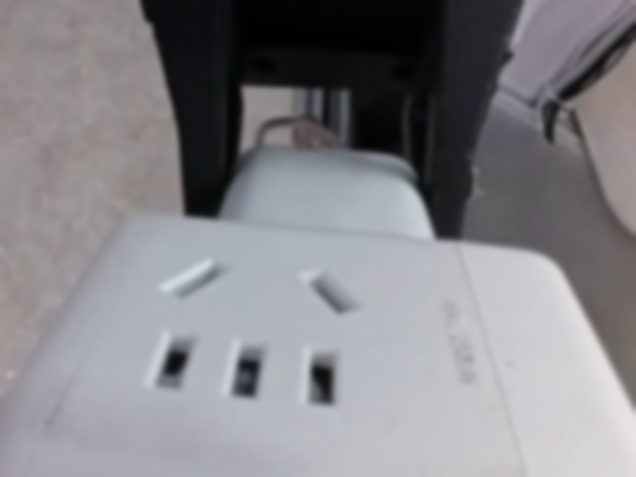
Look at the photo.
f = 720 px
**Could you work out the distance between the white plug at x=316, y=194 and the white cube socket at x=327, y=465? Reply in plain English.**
Measured in 3D, the distance from the white plug at x=316, y=194 to the white cube socket at x=327, y=465 is 3.4 in.

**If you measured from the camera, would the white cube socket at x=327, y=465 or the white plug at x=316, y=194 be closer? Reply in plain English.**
The nearer to the camera, of the white cube socket at x=327, y=465 and the white plug at x=316, y=194, is the white cube socket.

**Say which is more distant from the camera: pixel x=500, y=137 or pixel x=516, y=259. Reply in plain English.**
Ranking pixel x=500, y=137 and pixel x=516, y=259 by depth, the farther comes out as pixel x=500, y=137.

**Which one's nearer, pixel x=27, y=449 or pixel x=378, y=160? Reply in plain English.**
When pixel x=27, y=449 and pixel x=378, y=160 are compared by distance to the camera, the closer is pixel x=27, y=449.

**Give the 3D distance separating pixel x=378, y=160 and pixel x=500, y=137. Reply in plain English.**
As the crow flies, pixel x=378, y=160 to pixel x=500, y=137 is 26.5 in.

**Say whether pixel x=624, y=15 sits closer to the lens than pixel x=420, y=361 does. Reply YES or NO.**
NO

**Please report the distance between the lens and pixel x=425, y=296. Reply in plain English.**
In this image, the depth of pixel x=425, y=296 is roughly 2.9 in.

